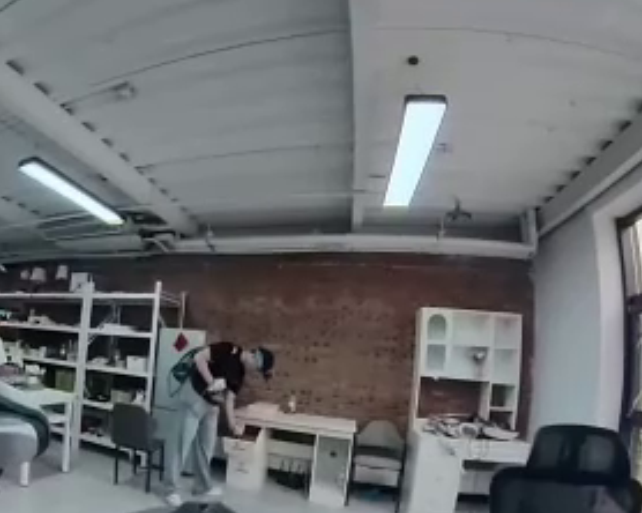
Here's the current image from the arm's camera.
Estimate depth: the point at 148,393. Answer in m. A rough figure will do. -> approx. 3.01 meters
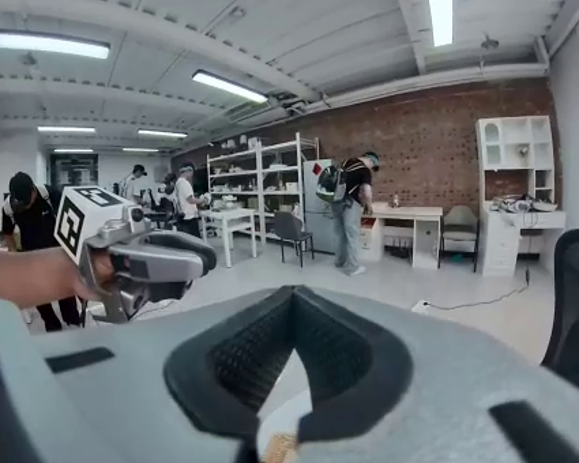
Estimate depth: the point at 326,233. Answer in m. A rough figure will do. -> approx. 3.30 meters
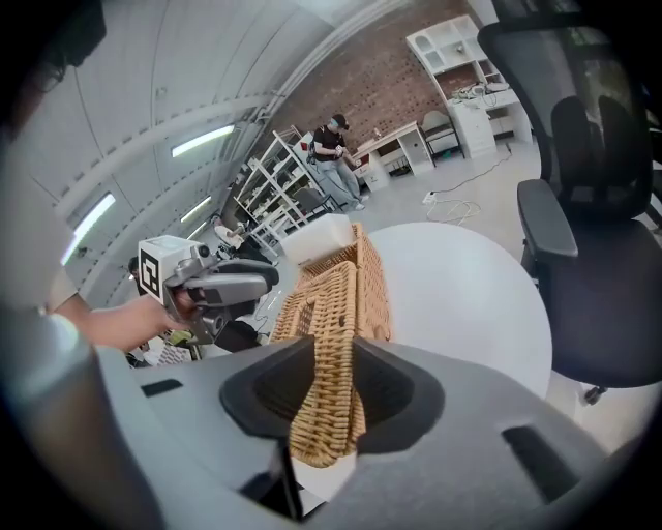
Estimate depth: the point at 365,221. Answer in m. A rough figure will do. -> approx. 2.06 meters
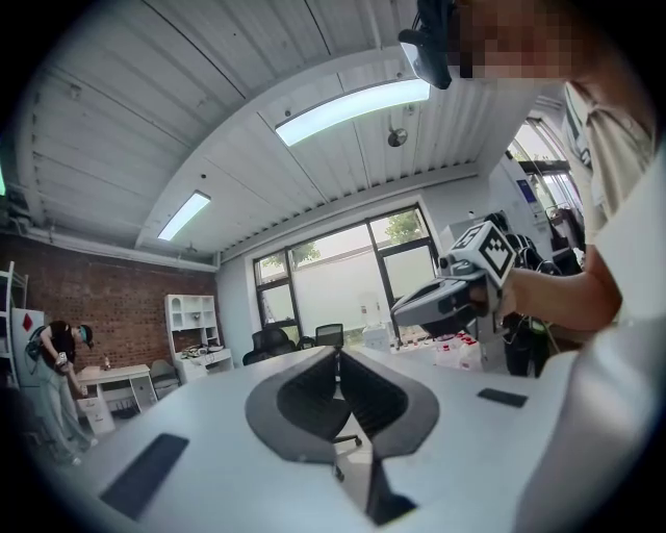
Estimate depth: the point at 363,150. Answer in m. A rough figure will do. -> approx. 1.58 meters
